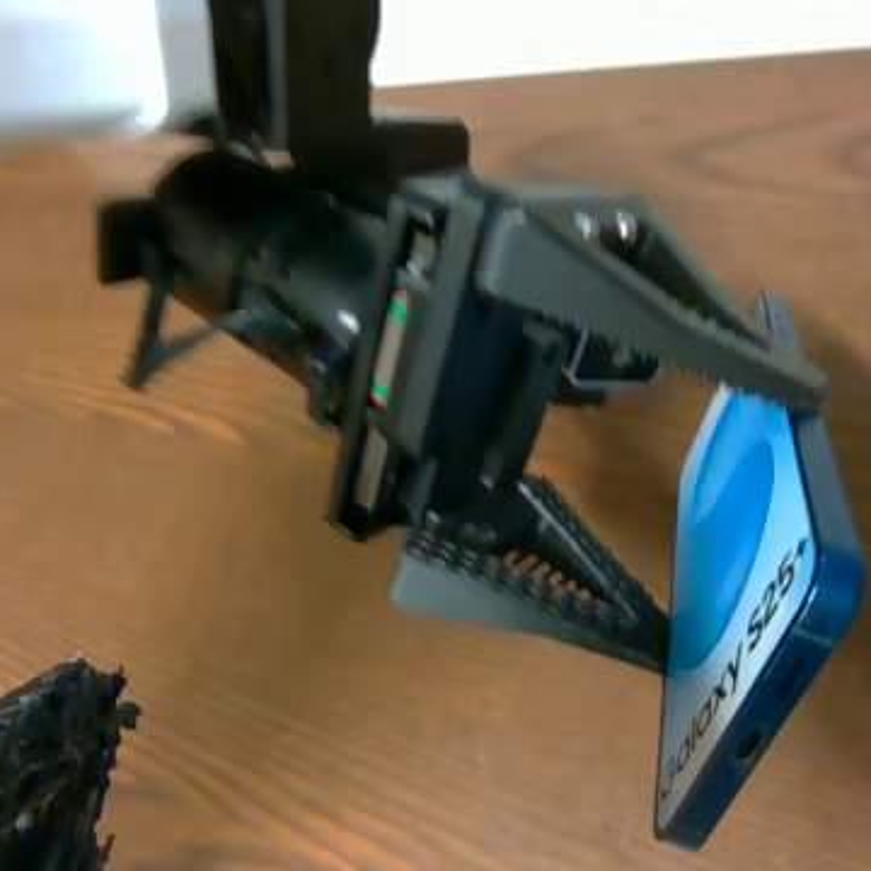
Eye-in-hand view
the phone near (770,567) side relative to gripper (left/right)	right
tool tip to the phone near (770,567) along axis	2.1 inches
